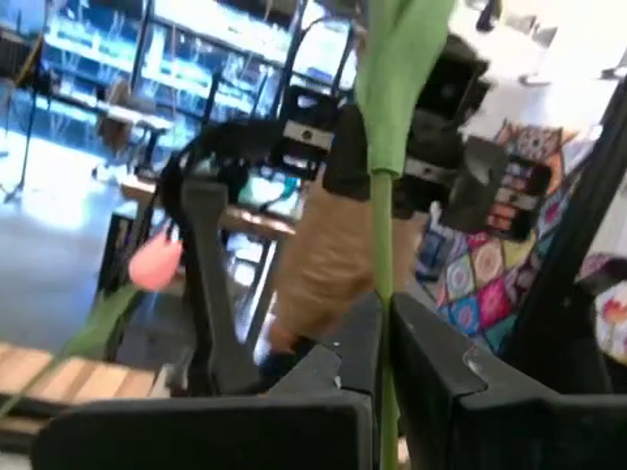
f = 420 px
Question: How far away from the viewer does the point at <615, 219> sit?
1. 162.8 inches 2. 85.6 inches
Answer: 2

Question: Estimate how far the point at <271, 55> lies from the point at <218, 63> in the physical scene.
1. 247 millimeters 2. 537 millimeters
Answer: 2

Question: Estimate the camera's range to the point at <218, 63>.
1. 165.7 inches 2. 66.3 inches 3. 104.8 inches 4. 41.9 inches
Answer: 1

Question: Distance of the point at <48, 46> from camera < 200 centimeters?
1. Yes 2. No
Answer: 2

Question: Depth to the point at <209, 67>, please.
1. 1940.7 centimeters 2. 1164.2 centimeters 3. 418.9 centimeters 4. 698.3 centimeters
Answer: 3

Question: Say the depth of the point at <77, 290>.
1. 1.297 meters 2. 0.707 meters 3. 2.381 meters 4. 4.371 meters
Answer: 3

